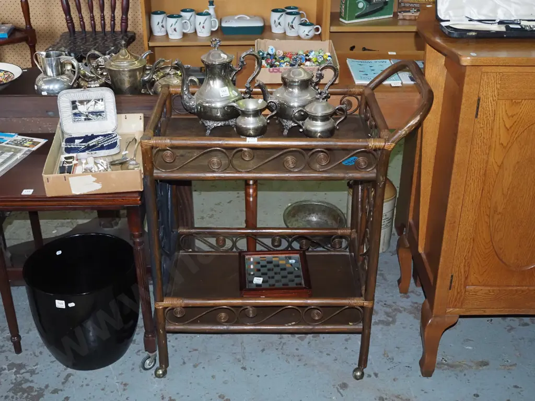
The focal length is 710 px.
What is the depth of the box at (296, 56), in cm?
266.1
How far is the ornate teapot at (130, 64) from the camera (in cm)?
246.8
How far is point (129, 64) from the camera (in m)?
2.40
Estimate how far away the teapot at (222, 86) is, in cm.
213.9
